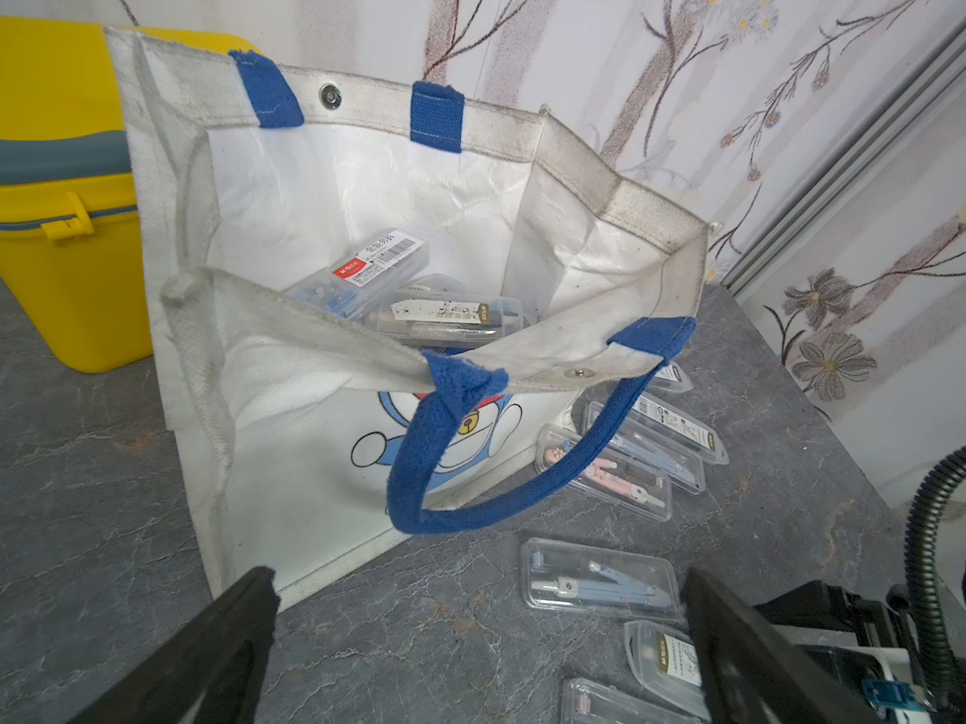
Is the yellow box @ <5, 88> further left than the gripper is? yes
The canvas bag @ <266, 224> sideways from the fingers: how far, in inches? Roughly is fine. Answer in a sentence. To be in line with the canvas bag @ <266, 224>, the fingertips should slide 5 in left.
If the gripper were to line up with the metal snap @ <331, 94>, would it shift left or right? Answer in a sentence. From the hand's current position, the metal snap @ <331, 94> is to the left.
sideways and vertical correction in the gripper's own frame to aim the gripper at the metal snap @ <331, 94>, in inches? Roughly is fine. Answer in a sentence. The sideways and vertical offset from the gripper's axis to the metal snap @ <331, 94> is 4 in left and 4 in up.
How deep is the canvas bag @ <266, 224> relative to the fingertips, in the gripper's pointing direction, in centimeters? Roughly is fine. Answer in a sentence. Ignoring sideways offset, the canvas bag @ <266, 224> is ahead of the fingertips along the tool axis by 18 cm.
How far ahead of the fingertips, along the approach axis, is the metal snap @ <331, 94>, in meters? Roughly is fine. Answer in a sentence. The approach depth from the fingertips to the metal snap @ <331, 94> is about 0.26 m.
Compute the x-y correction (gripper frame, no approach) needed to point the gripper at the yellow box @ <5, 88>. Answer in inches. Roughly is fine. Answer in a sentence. The sideways and vertical offset from the gripper's axis to the yellow box @ <5, 88> is 10 in left and 4 in up.
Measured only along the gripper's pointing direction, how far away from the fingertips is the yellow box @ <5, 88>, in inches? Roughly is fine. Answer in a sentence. The axial distance from the jaws to the yellow box @ <5, 88> is 7 in.
